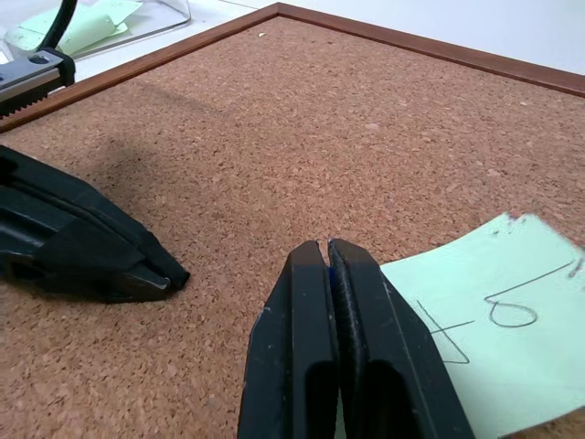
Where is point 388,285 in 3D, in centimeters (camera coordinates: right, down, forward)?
(2.1, 1.4, 7.5)

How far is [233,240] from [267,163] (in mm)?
42

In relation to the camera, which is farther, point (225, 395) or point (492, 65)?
point (492, 65)

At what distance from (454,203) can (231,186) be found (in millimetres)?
82

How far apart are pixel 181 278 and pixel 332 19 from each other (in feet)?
0.742

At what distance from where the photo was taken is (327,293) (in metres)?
0.070

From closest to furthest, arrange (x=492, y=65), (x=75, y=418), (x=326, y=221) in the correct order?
(x=75, y=418) → (x=326, y=221) → (x=492, y=65)

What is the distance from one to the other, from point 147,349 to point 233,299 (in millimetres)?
27

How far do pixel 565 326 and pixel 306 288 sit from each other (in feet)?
0.239

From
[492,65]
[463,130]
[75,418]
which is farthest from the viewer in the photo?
[492,65]

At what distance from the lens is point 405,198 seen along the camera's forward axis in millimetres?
130

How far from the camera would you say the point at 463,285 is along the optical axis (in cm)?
10.3

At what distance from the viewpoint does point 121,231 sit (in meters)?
0.103

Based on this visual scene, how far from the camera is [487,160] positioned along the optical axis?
141 mm

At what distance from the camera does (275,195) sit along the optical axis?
0.444 ft

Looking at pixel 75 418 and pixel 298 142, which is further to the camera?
pixel 298 142

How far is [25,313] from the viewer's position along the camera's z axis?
10.8 centimetres

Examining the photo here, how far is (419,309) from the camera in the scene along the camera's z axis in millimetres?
99

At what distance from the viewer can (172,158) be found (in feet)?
0.509

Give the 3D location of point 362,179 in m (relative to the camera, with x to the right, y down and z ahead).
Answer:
(0.028, -0.016, 0.138)

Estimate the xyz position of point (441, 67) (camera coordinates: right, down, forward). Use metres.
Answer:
(0.085, -0.085, 0.198)

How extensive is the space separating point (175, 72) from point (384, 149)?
0.140 meters

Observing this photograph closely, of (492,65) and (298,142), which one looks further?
(492,65)
